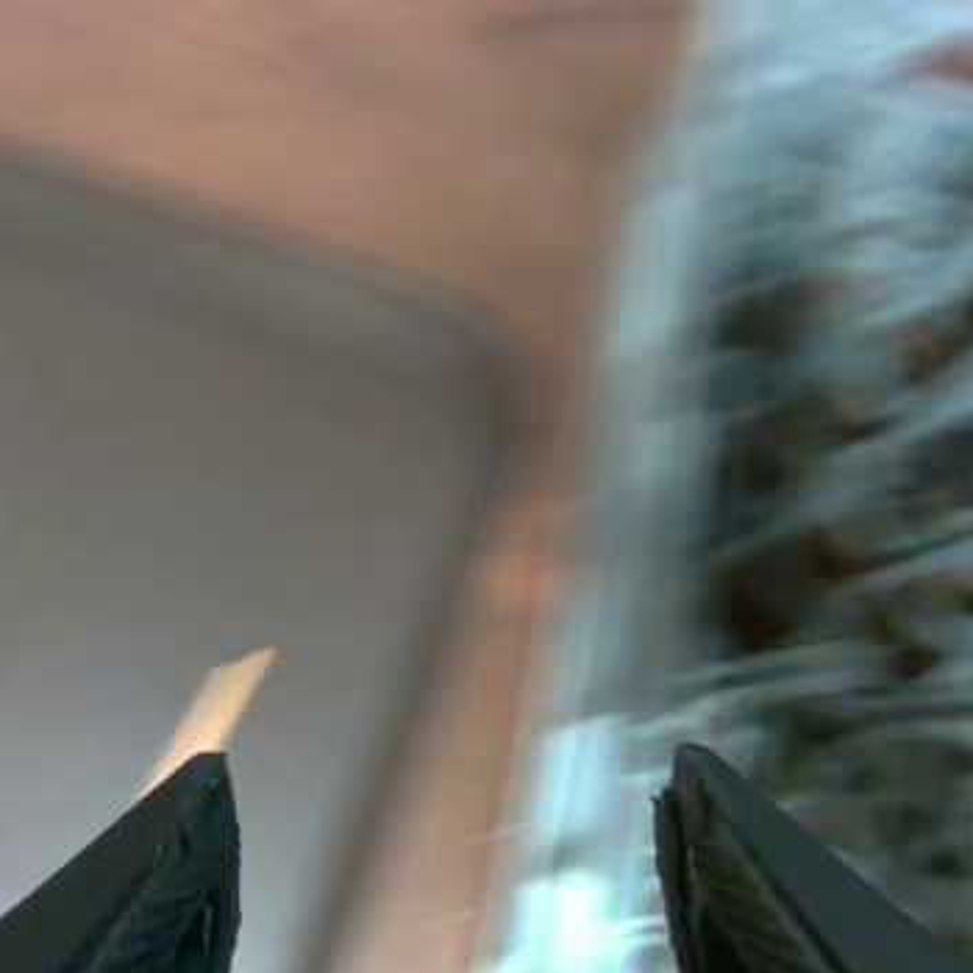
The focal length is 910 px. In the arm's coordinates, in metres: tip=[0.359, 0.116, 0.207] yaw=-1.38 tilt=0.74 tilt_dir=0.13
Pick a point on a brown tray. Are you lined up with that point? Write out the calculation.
Brown tray: at (48, 446)
Where the gripper would land if lowered straight down: (399, 800)
Gap right in the image ≈ -0.128 m
Gap up in the image ≈ 0.118 m
Image right, in the arm's axes = (cos(yaw), sin(yaw)) = (cos(-1.38), sin(-1.38)) = (0.190, -0.982)
Image up, in the arm's axes = (-sin(yaw), cos(yaw)) = (0.982, 0.190)
Move = gap right × image right + gap up × image up = -0.128 × (0.190, -0.982) + 0.118 × (0.982, 0.190) = (0.092, 0.148) m
Goal = tip + move = (0.359, 0.116) + (0.092, 0.148) = (0.451, 0.264) m
Distance to move = √(0.092² + 0.148²) = 0.174 m
Lined up (within 0.02 m)? 0.174 ≥ 0.02, so no
